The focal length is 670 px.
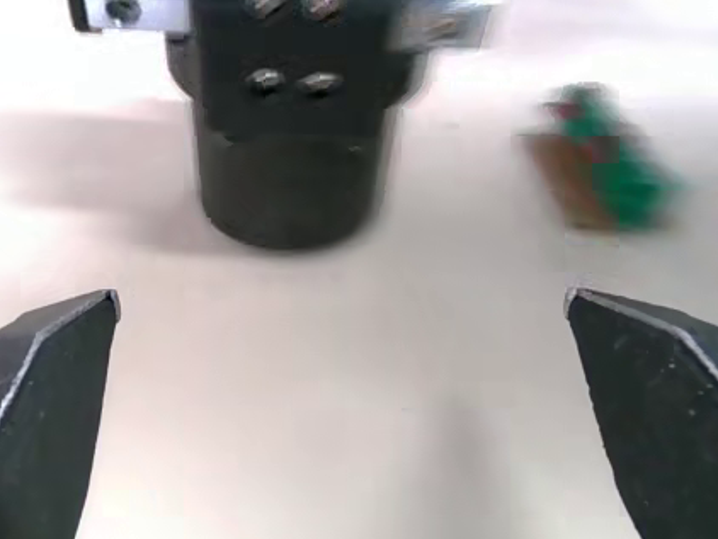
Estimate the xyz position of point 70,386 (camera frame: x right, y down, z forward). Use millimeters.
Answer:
(-35, 14, 79)

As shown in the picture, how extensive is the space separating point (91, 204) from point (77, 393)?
0.090m

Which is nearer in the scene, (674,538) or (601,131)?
(674,538)

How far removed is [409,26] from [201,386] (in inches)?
2.95

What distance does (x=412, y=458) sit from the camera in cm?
12.1

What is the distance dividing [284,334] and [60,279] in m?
0.052

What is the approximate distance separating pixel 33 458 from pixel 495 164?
0.145 meters

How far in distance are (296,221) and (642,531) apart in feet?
0.298

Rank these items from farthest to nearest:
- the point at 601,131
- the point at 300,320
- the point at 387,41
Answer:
the point at 601,131
the point at 300,320
the point at 387,41

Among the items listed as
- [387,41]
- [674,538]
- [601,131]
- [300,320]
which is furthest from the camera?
[601,131]

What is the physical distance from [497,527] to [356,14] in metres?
0.086

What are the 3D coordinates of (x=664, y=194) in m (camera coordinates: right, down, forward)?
(0.073, -0.018, 0.169)

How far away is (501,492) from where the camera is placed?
0.118m

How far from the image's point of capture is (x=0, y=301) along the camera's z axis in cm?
13.7

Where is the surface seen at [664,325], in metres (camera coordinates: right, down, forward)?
(0.035, 0.007, 0.082)

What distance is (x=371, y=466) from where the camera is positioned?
0.391 feet

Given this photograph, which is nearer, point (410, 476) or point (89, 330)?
point (89, 330)

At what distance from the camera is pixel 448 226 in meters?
0.166

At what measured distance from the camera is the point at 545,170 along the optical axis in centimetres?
18.4

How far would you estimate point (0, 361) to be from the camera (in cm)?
6.8

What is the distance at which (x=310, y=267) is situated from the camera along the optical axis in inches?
5.99

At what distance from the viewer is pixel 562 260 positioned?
160mm

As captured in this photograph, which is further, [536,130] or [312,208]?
[536,130]
